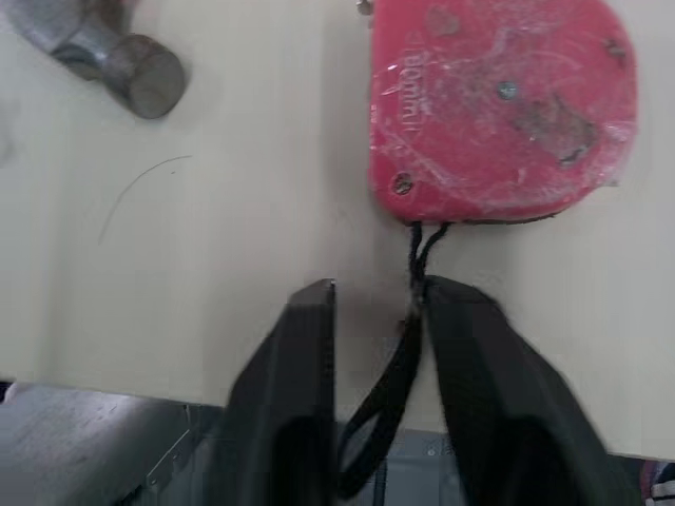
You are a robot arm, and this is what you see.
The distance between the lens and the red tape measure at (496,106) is 8.9cm.
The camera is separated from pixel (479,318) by 7.5cm.
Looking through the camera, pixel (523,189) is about 8.7cm away.
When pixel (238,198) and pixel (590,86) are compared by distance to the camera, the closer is pixel (590,86).
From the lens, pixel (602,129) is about 8.7cm away.
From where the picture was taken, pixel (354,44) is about 11.1cm away.
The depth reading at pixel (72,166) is 12.2cm.
